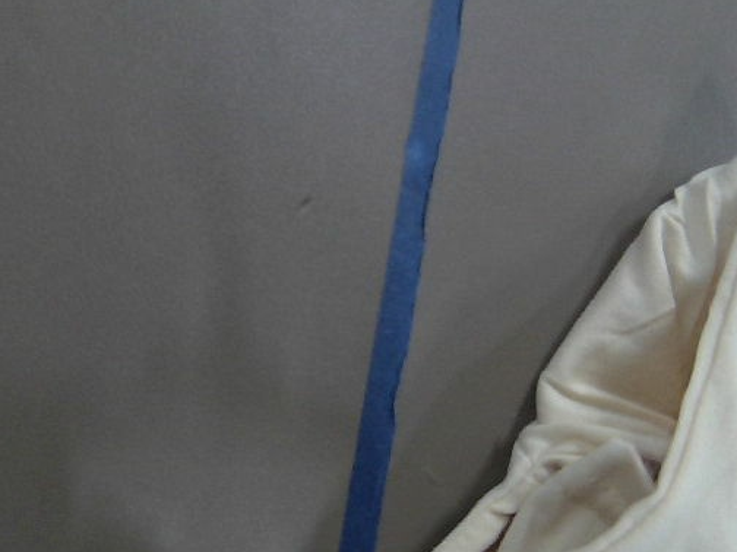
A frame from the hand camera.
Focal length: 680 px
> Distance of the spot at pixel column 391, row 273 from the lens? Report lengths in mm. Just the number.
164
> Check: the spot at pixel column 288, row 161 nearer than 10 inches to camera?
Yes
